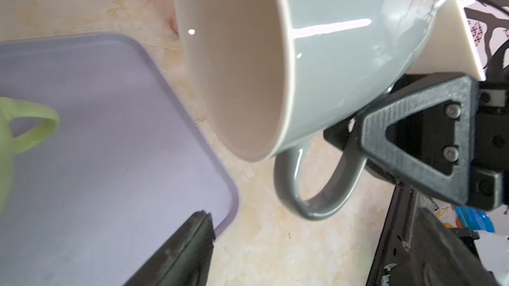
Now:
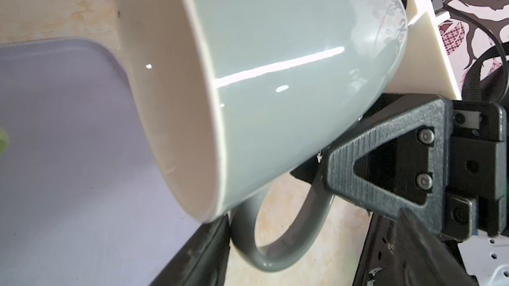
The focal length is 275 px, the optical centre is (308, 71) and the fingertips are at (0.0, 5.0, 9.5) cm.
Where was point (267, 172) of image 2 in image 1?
[313, 125]
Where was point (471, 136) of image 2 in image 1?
[497, 113]
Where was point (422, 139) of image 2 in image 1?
[448, 114]
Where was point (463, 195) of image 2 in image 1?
[489, 169]
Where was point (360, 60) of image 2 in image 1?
[386, 37]
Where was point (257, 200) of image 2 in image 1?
[299, 153]
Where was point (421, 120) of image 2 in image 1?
[448, 94]
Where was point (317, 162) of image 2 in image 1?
[348, 129]
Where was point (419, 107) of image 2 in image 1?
[446, 83]
